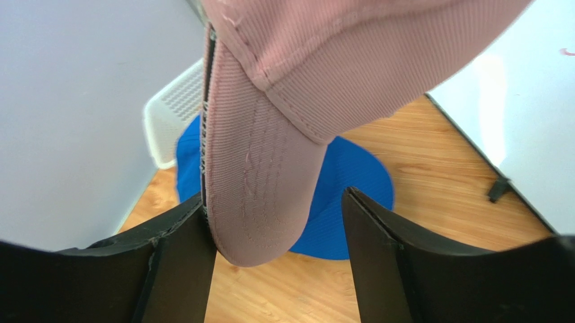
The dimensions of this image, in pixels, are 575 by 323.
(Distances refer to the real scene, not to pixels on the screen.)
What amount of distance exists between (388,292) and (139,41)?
2.685 feet

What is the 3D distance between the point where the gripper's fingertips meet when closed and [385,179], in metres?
0.260

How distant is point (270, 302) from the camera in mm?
438

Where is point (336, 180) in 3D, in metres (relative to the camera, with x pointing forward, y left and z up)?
(0.350, -0.063, -0.024)

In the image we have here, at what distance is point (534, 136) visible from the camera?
0.343 m

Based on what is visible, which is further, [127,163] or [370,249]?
[127,163]

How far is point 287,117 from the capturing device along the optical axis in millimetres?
98

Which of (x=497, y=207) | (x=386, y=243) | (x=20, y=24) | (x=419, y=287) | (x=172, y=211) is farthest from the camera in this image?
(x=20, y=24)

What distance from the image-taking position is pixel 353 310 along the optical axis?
386 mm

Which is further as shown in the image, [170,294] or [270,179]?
[270,179]

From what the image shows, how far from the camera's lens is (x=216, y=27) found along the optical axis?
2.96 inches

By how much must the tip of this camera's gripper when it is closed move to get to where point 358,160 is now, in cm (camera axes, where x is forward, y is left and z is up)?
(22.4, -9.6, 1.7)

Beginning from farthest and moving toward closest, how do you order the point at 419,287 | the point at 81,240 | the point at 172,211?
the point at 81,240 > the point at 172,211 > the point at 419,287

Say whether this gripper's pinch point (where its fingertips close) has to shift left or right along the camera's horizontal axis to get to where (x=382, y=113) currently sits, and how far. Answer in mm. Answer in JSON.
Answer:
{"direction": "right", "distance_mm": 38}

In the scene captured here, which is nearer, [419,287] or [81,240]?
[419,287]

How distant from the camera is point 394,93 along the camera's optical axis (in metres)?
0.102

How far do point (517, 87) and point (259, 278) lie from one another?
1.471 feet

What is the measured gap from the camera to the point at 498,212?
375 millimetres

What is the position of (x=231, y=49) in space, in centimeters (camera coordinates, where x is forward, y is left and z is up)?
(7.8, 1.4, 3.0)

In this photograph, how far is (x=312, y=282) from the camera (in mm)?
427

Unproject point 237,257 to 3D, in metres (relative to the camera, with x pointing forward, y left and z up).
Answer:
(0.138, 0.022, -0.046)

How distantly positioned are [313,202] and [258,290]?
0.217 meters

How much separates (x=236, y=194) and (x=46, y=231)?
2.404 ft

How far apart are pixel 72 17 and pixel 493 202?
83.6cm

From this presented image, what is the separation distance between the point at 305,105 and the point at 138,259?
65 mm

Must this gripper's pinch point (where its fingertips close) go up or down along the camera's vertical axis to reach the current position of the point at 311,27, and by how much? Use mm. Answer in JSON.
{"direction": "up", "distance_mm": 53}

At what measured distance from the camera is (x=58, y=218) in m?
0.640
